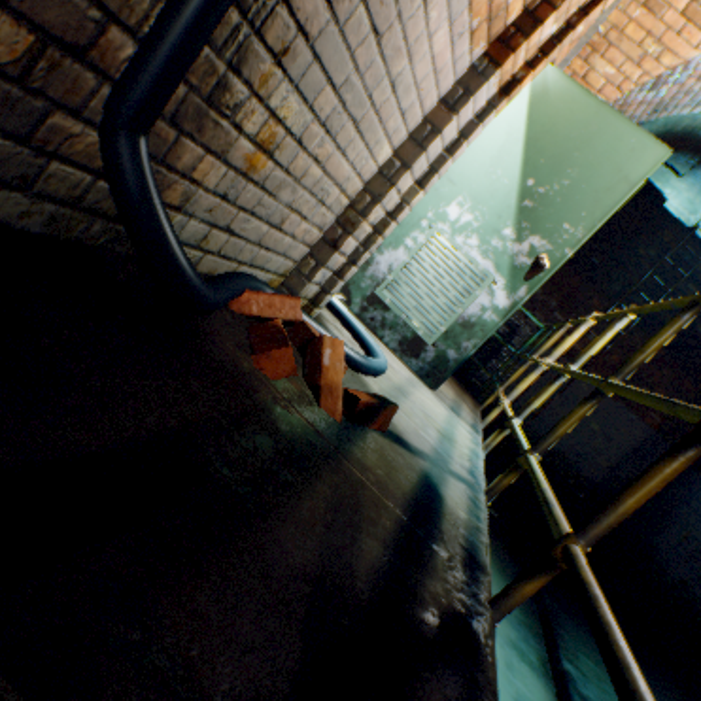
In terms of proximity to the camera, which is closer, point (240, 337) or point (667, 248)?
point (240, 337)

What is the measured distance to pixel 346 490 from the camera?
149 cm

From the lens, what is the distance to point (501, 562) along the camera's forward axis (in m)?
6.29

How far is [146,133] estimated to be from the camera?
121cm

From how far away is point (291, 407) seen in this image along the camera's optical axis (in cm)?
171

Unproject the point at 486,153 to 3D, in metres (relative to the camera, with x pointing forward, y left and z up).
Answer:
(4.51, -0.93, 1.35)

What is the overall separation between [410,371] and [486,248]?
100 centimetres

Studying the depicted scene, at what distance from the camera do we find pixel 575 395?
35.7ft

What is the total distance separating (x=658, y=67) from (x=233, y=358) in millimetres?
4315

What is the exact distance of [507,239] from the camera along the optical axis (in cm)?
439

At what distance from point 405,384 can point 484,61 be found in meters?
1.76

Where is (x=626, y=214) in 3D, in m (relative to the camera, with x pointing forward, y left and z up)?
(10.73, -4.50, 2.17)

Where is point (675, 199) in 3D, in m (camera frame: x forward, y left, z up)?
(23.30, -11.43, 5.21)

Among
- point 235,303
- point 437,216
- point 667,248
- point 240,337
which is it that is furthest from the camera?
point 667,248

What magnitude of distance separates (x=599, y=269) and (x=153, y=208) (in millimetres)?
10637

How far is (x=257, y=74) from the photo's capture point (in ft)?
5.22

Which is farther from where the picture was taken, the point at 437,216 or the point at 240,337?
the point at 437,216

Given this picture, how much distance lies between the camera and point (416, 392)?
3.86 meters

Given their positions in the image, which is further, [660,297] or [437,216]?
[660,297]

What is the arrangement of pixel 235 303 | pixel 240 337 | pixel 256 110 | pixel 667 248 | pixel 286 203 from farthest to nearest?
pixel 667 248, pixel 286 203, pixel 235 303, pixel 240 337, pixel 256 110

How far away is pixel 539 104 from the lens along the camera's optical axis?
14.5 ft

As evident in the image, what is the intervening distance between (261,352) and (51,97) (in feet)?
2.75

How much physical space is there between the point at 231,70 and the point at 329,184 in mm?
1047
